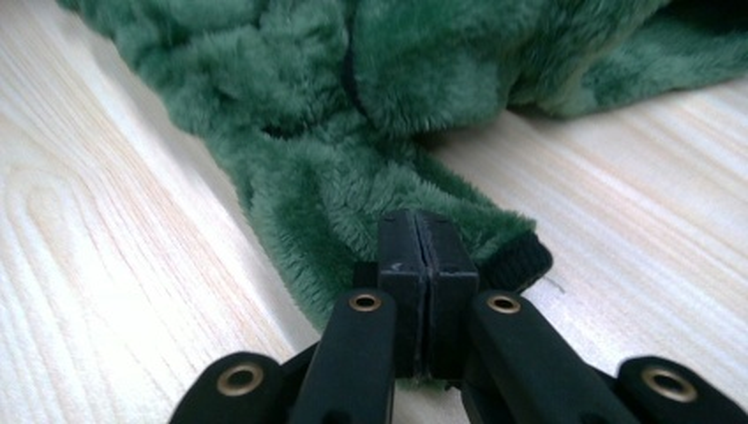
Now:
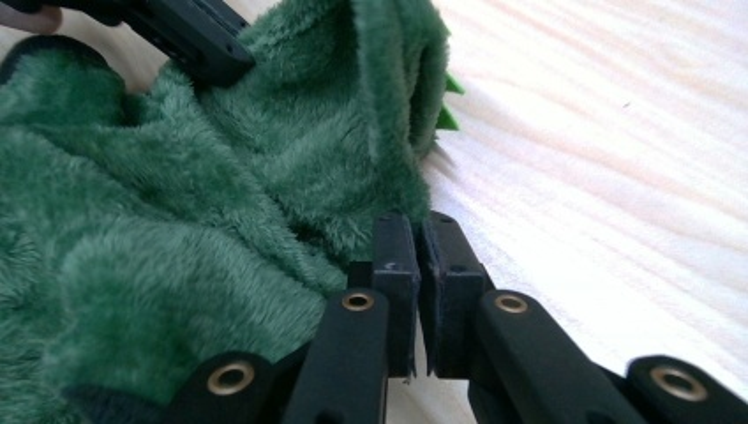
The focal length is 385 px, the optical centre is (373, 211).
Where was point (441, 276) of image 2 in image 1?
on the gripper
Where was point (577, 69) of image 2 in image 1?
out of view
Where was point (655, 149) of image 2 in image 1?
out of view
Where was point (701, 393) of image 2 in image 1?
on the gripper
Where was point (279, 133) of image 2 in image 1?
out of view
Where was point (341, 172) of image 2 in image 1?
out of view
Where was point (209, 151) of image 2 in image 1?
out of view
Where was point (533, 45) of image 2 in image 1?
out of view
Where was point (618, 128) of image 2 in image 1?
out of view
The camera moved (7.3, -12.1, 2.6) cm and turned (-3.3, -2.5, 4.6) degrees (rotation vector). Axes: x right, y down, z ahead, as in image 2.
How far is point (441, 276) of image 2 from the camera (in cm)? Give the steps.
Match in image 1: it moves with the camera, so can't triangulate
Estimated depth ≈ 7.4 cm
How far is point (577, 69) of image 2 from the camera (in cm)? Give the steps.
Match in image 1: out of view, so can't triangulate
Estimated depth ≈ 16.2 cm
